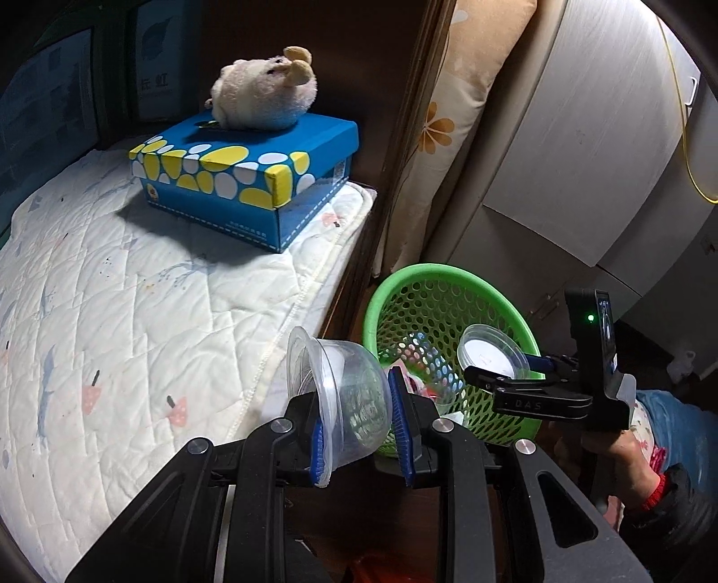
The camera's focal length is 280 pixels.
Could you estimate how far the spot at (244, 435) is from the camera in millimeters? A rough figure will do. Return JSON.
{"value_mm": 156}
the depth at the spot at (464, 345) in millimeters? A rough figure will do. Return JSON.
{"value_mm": 276}
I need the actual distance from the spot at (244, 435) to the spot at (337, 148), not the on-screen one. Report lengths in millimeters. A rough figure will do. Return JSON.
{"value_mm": 257}
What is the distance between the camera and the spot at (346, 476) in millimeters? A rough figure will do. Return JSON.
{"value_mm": 627}
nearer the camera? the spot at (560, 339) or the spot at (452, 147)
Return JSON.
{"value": "spot at (452, 147)"}
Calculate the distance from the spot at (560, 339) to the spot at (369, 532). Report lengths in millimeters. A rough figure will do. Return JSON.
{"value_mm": 890}
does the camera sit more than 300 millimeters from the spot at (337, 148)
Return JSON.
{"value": false}
